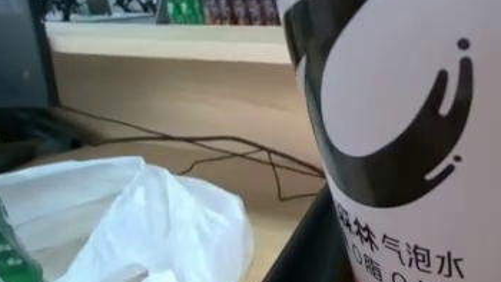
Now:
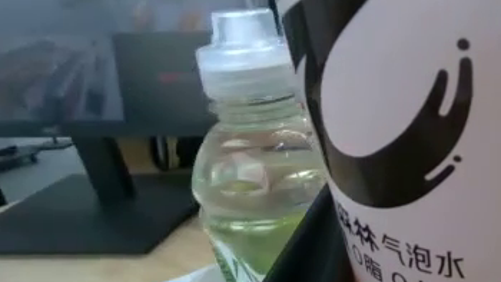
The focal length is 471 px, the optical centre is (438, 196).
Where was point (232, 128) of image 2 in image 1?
out of view
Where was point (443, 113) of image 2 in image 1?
on the gripper
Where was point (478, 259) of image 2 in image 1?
moved
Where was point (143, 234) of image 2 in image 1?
out of view
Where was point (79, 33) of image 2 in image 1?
out of view
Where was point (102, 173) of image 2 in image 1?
out of view
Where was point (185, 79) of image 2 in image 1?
out of view
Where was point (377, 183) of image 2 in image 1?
on the gripper
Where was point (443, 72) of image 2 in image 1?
on the gripper
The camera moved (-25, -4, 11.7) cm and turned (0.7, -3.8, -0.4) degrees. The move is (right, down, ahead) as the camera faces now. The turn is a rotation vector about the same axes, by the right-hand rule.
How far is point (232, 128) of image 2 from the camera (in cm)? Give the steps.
Match in image 1: out of view, so can't triangulate
Depth by eye ~ 16.8 cm
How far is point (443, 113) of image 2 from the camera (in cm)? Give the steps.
Match in image 1: it moves with the camera, so can't triangulate
Depth by eye ~ 5.7 cm
